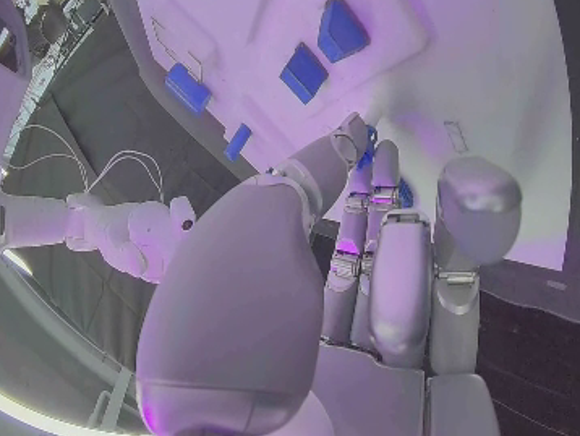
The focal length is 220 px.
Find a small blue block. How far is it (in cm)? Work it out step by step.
Pixel: (341, 36)
Edge pixels: (324, 13), (352, 53)
Size in the image = sqrt((352 - 324)^2 + (53 - 13)^2) = 49 px
True size: about 1.9 cm
Depth = focal length * true size / size in the image = 220 * 1.9 / 49 = 8.5 cm
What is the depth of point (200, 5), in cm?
13.0
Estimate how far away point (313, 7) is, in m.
0.090
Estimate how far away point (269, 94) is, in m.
0.180
